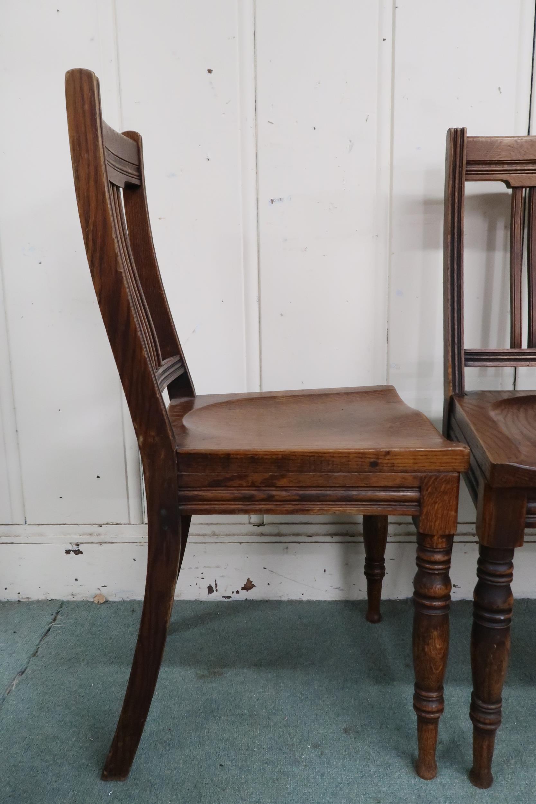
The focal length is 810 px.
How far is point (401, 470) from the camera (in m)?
1.052
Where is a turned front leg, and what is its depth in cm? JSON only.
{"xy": [430, 642], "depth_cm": 108.0}
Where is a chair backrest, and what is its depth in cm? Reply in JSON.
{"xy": [123, 259], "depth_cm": 106.1}
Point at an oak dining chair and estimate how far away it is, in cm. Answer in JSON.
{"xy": [248, 441], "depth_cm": 110.3}
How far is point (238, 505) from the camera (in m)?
1.081
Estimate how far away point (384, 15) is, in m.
1.424
